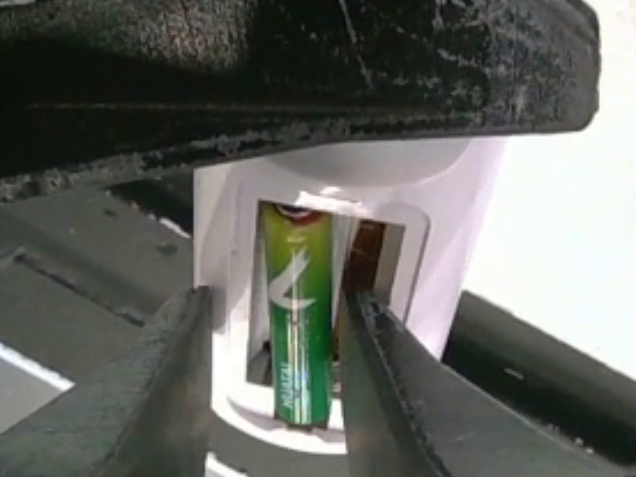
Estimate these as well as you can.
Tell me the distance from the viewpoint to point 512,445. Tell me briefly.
Around 83 mm.
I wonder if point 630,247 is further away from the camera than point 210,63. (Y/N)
Y
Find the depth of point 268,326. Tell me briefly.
It's roughly 151 mm from the lens.
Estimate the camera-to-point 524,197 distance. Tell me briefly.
Depth: 359 mm.
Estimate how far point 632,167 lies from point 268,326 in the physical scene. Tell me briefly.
Best guess: 233 mm.
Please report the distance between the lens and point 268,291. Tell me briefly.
It's 146 mm away.
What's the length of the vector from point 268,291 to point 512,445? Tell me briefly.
Around 69 mm.
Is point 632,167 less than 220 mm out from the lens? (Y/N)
N
